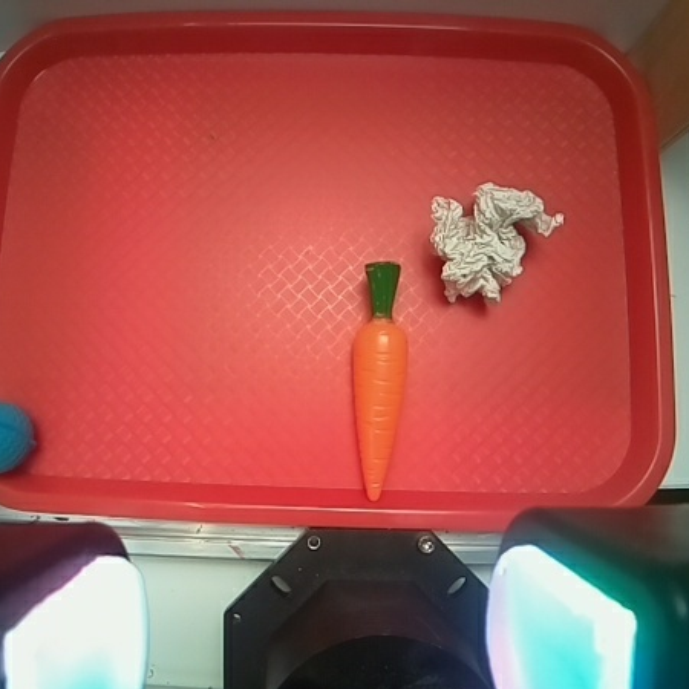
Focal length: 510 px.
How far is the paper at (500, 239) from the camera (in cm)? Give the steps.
Real size: about 7.2 cm
Edge pixels: (439, 256), (562, 223)
Size in pixels = sqrt((562 - 439)^2 + (256 - 223)^2) = 127 px
Distance from the camera = focal length * real size / size in pixels = 510 * 7.2 / 127 = 28.9 cm
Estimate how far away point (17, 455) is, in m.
0.28
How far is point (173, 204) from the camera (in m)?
0.31
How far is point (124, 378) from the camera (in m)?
0.29
